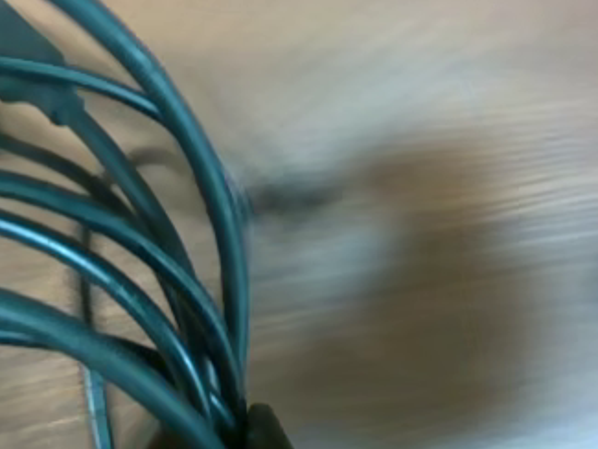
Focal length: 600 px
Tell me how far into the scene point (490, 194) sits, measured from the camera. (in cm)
Roughly 20.0 centimetres.
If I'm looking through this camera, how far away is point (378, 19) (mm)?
Roughly 178 millimetres.
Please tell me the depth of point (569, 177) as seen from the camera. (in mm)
Roughly 217 millimetres.
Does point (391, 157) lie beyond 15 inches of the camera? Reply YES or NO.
NO.
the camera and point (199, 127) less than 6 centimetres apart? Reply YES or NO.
NO.
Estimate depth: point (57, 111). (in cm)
Roughly 13.5 centimetres.
